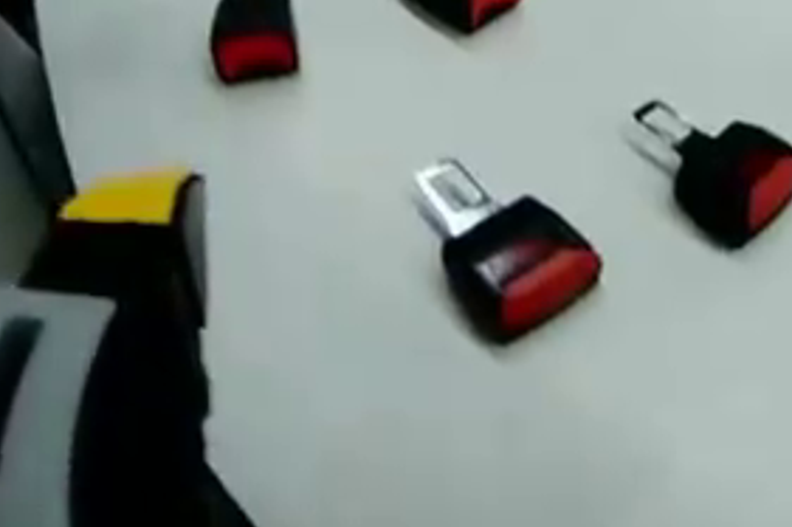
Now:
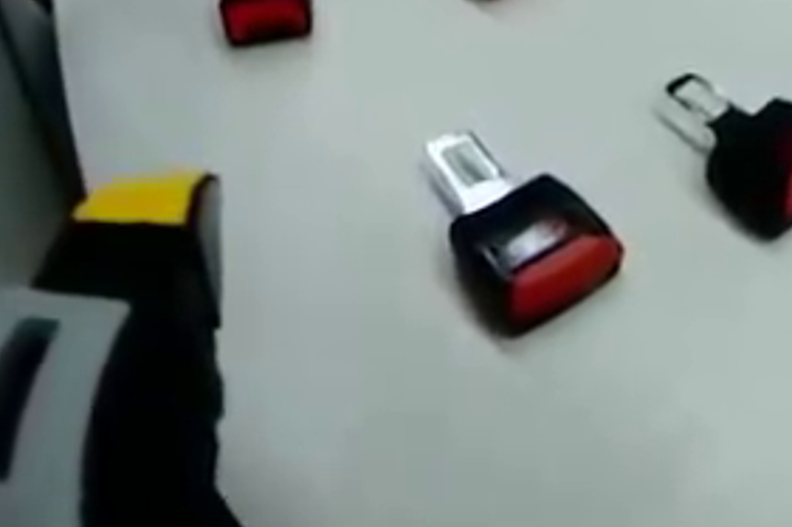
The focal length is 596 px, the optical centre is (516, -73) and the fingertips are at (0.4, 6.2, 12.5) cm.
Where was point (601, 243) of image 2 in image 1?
[582, 256]
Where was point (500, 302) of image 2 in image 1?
[490, 314]
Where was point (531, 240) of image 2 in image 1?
[518, 256]
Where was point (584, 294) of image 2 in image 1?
[567, 304]
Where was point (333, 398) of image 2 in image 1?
[338, 409]
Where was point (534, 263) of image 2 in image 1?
[521, 276]
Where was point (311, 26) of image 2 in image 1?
[298, 64]
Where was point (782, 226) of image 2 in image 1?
[745, 238]
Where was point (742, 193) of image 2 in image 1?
[707, 208]
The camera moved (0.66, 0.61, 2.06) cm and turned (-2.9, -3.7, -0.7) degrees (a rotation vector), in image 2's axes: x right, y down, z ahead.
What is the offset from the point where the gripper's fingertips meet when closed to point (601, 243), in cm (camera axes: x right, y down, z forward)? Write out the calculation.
Match in image 1: (582, 256)
Lens distortion: too large to triangulate
Depth by eye ≈ 18.5 cm
Right of the camera ≈ 3.0 cm
Down from the camera ≈ 11.0 cm
From the fingertips = (right, down, depth) - fingertips = (3.0, 11.0, 18.5) - (0.4, 6.2, 12.5) = (2.6, 4.8, 6.0) cm
Between the fingers? no
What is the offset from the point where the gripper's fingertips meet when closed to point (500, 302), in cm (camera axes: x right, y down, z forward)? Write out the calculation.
Match in image 1: (490, 314)
Lens distortion: too large to triangulate
Depth by eye ≈ 17.3 cm
Right of the camera ≈ -0.5 cm
Down from the camera ≈ 12.7 cm
From the fingertips = (right, down, depth) - fingertips = (-0.5, 12.7, 17.3) - (0.4, 6.2, 12.5) = (-0.9, 6.5, 4.8) cm
Between the fingers? no
